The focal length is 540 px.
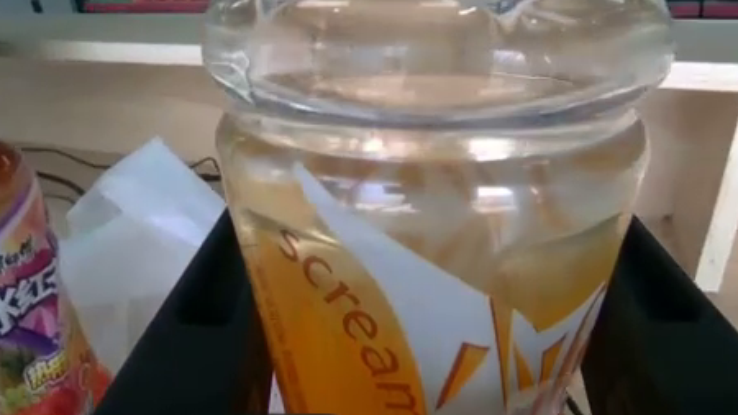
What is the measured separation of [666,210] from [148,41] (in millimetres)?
472

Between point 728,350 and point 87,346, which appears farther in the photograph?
point 87,346

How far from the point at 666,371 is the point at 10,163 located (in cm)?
26.2

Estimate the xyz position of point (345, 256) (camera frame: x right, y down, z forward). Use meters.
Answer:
(-0.003, 0.007, 0.072)

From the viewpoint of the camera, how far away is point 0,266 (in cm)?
23.3

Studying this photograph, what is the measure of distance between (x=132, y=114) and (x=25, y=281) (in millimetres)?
416

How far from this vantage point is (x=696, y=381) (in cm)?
6.6

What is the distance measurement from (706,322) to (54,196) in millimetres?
640

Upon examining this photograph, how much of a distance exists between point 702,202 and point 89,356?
0.397 m

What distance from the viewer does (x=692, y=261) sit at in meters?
0.379

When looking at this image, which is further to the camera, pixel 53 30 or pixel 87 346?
pixel 53 30

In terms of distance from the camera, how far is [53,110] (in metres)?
0.650

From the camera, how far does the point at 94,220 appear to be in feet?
1.071

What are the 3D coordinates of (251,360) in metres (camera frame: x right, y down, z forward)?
(-0.017, 0.022, 0.080)

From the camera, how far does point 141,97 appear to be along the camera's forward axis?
60.1cm

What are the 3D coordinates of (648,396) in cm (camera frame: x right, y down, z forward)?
(3.6, 2.4, 6.9)

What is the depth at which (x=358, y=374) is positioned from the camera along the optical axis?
8.2 centimetres

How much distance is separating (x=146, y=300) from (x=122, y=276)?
0.024m

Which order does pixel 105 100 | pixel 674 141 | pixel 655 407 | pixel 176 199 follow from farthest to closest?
pixel 105 100 > pixel 674 141 > pixel 176 199 > pixel 655 407

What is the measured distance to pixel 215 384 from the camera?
70mm

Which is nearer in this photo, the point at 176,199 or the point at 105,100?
the point at 176,199

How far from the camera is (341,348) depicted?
0.261ft

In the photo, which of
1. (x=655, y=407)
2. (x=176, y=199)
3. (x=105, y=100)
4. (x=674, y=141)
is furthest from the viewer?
(x=105, y=100)
